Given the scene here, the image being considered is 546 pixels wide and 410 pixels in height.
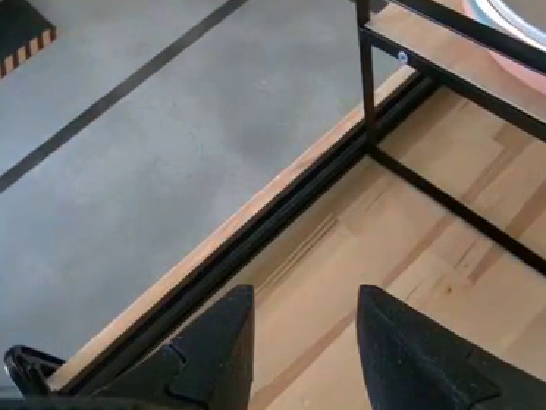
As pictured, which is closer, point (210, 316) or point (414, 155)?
point (210, 316)

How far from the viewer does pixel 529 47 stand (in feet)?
0.729

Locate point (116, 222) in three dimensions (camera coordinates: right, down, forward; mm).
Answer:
(-508, 58, 1534)

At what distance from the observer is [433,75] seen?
0.922 feet

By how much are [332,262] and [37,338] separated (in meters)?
1.291

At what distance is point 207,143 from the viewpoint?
64.21 inches

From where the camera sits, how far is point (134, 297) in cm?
138.4

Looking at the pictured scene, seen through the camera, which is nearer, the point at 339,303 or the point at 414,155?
the point at 339,303

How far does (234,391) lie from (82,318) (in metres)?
1.456

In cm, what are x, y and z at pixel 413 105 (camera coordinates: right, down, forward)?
(12.8, -9.1, 44.1)

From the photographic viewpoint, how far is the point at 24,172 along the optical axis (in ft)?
5.688

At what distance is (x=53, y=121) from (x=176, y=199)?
27.12 inches

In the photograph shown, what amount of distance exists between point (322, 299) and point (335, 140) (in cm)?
14.3

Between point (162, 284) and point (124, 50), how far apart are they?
1.811 meters

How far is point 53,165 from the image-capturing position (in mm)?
1719

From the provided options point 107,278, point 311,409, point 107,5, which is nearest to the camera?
point 311,409

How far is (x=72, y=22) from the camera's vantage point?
2.142 meters

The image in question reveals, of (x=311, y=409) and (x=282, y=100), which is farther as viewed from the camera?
(x=282, y=100)

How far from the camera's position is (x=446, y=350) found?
7.2cm

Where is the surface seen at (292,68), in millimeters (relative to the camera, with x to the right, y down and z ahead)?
(70, -490, 1734)

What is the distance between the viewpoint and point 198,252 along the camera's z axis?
0.397 m

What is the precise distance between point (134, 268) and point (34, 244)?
15.44 inches

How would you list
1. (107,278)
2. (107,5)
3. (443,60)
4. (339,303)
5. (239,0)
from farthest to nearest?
(107,5) → (239,0) → (107,278) → (339,303) → (443,60)
